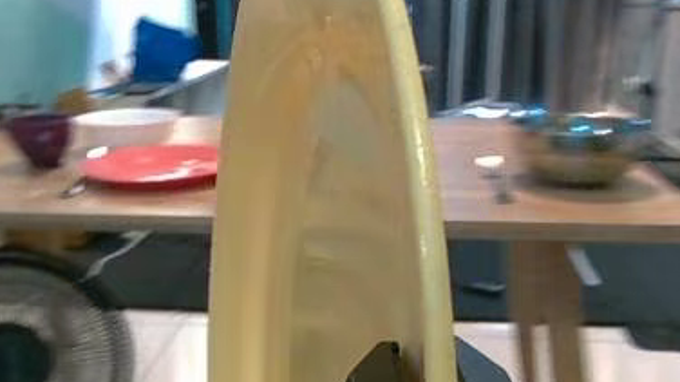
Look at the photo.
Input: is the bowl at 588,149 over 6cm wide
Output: yes
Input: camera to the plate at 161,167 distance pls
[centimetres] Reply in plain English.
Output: The z-distance from the camera to the plate at 161,167 is 93.1cm.
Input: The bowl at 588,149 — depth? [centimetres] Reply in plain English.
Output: The depth of the bowl at 588,149 is 87.9cm.
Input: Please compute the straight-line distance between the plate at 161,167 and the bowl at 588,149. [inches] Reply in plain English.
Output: The distance of the plate at 161,167 from the bowl at 588,149 is about 20.8in.
